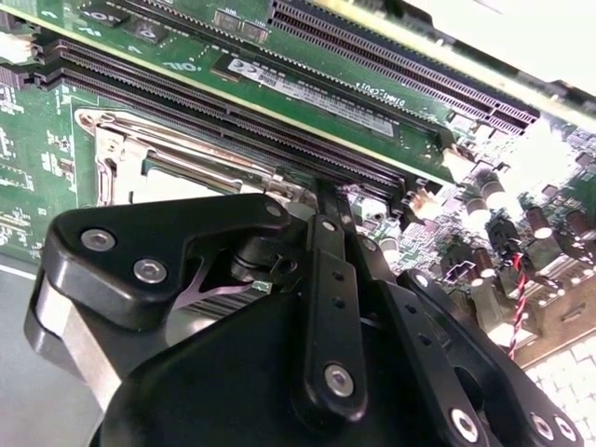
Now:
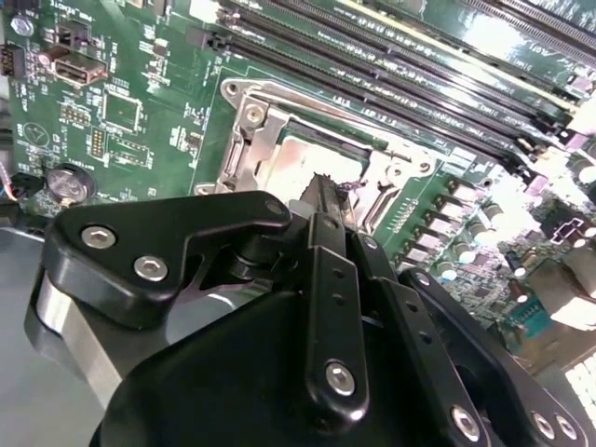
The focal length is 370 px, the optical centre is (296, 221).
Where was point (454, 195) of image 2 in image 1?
hidden
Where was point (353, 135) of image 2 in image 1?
[220, 169]
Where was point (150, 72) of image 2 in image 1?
[0, 99]
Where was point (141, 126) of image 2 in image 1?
[9, 151]
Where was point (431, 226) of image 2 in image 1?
hidden
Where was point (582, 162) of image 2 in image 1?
[477, 201]
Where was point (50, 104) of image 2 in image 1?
out of view
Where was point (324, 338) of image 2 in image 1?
on the gripper
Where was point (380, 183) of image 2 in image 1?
hidden
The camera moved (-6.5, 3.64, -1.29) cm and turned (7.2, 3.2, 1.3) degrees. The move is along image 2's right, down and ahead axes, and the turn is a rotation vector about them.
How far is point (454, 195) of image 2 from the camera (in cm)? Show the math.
In image 1: hidden, so can't triangulate
Depth by eye ≈ 17.3 cm
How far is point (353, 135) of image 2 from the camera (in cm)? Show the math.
In image 1: (220, 169)
Lens distortion: small
Without the rotation = (220, 169) rotated by (-7.2, -3.2, -1.3) degrees = (198, 217)
Disparity in x = 198 − 353 = -155 px
Pixels from centre = 198 − 296 = -98 px
Depth = (focal length × move right − pixels from centre × move ahead) ÷ disparity = (370 × (-6.5) − (-98) × (-1.29)) ÷ (-155) = (-2405 − 126.42) ÷ (-155) = -2531.42 ÷ (-155) = 16.3 cm
